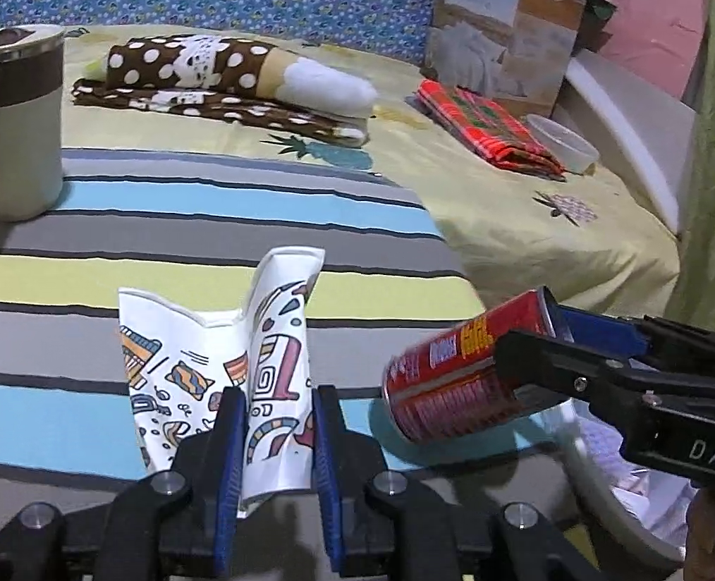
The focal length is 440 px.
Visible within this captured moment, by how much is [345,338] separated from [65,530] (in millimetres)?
208

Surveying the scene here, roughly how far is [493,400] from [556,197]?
2.541 feet

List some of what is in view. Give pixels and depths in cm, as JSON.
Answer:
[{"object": "flattened paper cup", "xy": [226, 367], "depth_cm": 13.4}, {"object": "folded red plaid cloth", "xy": [494, 127], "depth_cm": 91.6}, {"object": "red can", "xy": [459, 374], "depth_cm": 17.8}]

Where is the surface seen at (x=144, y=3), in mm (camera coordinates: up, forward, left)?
(862, 965, 584)

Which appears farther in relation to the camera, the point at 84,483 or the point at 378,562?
the point at 84,483

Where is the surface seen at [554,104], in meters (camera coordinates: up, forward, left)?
(0.592, 1.227, -0.669)

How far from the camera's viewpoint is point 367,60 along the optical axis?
1243 millimetres

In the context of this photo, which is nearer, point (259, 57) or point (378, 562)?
point (378, 562)

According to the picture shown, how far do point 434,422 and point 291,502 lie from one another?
0.237 ft

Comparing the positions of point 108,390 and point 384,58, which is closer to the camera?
point 108,390

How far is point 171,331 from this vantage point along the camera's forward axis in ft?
0.438

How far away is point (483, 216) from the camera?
0.630 metres

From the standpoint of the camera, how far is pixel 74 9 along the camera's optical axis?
2.888 feet

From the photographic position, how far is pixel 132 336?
122 millimetres

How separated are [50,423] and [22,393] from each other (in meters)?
0.024

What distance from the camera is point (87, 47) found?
2.582 feet

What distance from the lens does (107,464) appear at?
6.09 inches

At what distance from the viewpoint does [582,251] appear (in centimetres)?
69.9
